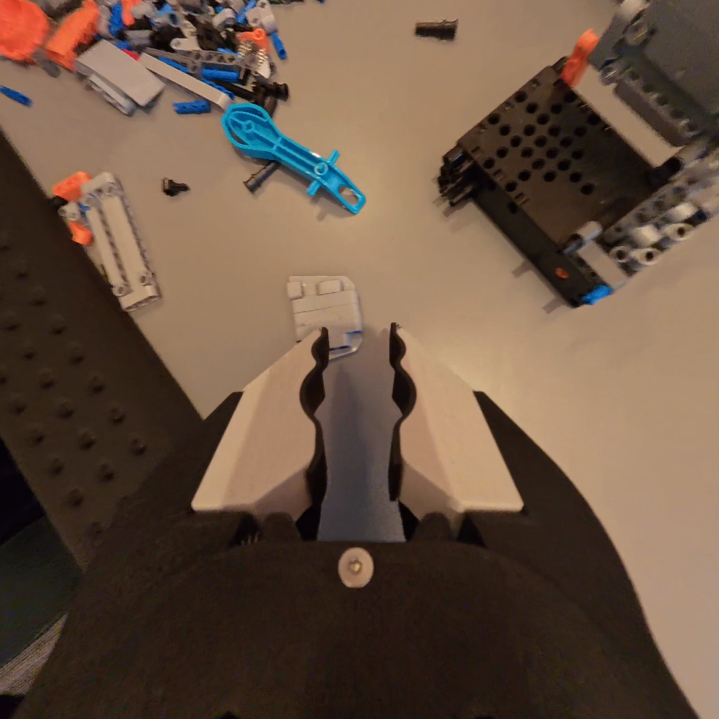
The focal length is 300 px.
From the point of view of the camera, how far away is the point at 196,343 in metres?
0.187

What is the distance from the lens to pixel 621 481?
155 millimetres

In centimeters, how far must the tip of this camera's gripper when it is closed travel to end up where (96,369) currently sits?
15.2

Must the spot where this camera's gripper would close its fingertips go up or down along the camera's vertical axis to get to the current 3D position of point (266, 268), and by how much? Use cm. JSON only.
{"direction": "up", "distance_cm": 4.1}

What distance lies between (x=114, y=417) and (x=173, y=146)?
174mm

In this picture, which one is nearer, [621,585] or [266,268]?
[621,585]

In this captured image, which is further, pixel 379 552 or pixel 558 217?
pixel 558 217

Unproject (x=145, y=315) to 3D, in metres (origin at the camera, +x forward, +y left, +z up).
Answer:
(0.192, 0.136, 0.028)

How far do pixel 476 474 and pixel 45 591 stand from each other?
0.419 m

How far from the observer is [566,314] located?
6.43 inches

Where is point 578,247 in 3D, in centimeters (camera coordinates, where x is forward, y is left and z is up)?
(12.9, -9.4, 4.8)

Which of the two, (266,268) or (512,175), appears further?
(266,268)

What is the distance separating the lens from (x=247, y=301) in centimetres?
18.5

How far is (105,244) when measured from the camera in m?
0.190

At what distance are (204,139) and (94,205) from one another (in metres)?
0.082

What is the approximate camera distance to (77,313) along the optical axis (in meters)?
0.177

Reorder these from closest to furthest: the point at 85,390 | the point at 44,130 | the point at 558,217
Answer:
the point at 558,217, the point at 85,390, the point at 44,130

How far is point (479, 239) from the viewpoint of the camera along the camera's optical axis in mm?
171

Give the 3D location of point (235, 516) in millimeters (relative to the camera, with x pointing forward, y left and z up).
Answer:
(60, 25, -31)

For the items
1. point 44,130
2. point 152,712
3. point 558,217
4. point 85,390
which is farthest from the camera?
point 44,130

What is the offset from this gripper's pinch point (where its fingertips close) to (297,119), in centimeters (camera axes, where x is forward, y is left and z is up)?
(3.6, 3.9, 13.5)

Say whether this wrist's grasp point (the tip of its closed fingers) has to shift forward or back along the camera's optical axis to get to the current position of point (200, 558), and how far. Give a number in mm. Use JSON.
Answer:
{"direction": "back", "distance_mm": 99}

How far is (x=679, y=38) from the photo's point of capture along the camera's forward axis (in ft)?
0.354

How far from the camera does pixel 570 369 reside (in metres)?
0.161

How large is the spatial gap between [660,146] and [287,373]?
0.749 feet

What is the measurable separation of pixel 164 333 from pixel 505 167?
213 mm

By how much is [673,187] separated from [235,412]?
0.162 m
